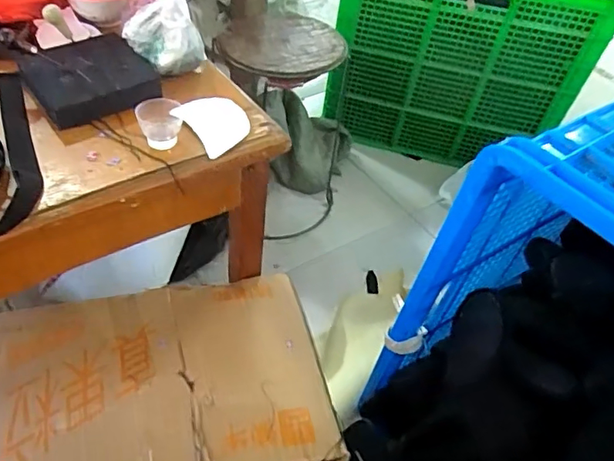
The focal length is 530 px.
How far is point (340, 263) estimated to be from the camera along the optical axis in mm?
1295

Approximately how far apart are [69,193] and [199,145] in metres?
0.165

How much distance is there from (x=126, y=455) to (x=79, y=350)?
172mm

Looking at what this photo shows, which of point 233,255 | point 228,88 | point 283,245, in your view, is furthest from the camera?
point 283,245

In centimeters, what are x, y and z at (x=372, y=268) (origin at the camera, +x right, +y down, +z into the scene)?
(15.4, 9.2, 129.2)

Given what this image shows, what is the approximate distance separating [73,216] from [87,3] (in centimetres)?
39.4

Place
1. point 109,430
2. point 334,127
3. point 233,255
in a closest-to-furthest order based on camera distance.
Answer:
1. point 109,430
2. point 233,255
3. point 334,127

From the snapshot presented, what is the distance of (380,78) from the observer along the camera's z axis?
58.72 inches

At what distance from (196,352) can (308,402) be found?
0.174 m

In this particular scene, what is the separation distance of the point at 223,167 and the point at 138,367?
0.308 metres

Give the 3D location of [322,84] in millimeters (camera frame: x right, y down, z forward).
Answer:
(44, -462, 1705)

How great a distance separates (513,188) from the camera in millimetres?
669

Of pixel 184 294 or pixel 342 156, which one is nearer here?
pixel 184 294

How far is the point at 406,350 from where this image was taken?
85.0cm

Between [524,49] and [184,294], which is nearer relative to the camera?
[184,294]

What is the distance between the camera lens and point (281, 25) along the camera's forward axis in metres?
1.167

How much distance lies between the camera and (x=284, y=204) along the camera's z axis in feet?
4.565

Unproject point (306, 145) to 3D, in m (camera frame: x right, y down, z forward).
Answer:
(-0.005, -0.223, 1.405)

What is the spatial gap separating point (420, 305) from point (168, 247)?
1.987 ft

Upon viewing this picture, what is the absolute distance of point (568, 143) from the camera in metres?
0.630

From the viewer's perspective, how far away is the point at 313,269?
4.187 ft

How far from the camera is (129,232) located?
64.3cm

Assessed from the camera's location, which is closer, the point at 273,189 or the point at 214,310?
the point at 214,310
